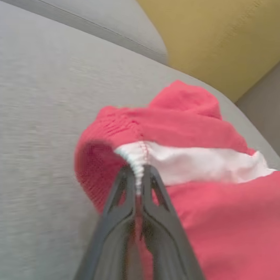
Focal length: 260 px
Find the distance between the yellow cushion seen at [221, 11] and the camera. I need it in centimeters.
66.2 centimeters
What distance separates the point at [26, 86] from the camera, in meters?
0.191 meters
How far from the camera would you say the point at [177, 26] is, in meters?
0.748 meters
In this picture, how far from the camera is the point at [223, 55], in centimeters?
70.0 centimeters
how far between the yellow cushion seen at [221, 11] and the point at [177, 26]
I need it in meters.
0.130 meters
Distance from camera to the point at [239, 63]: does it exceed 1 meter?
no
